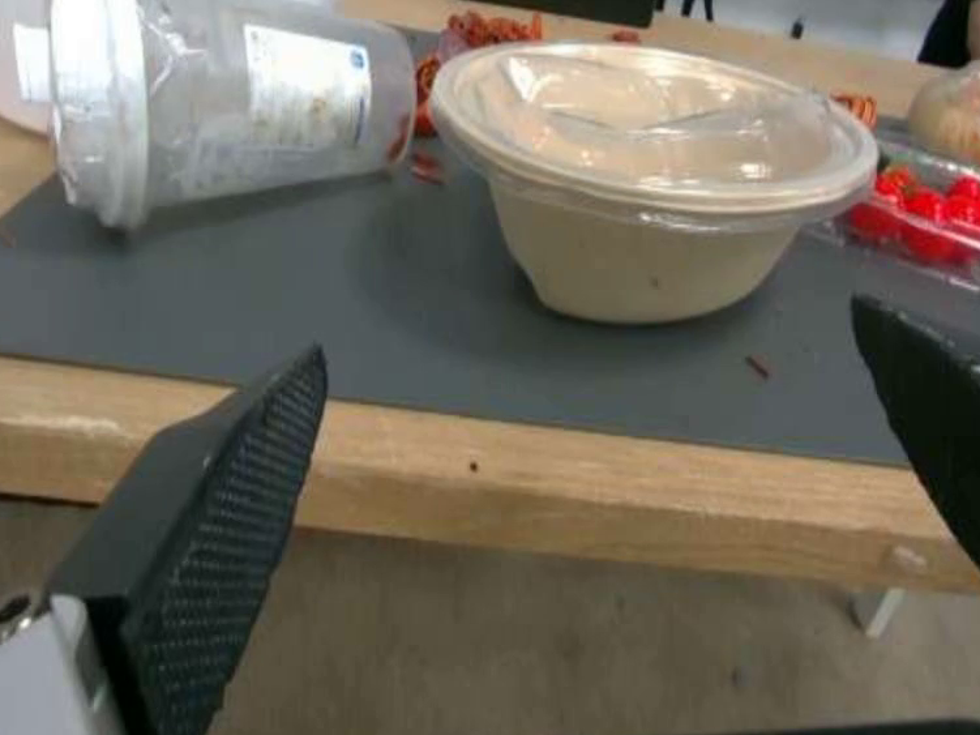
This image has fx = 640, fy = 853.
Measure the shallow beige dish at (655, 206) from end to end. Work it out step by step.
Actual span ≈ 13.4 cm
Opposite edges: (655, 50), (655, 321)
Span in the image = 321 - 50 = 271 px
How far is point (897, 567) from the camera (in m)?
0.224
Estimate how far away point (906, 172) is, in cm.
38.0
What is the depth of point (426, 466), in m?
0.215
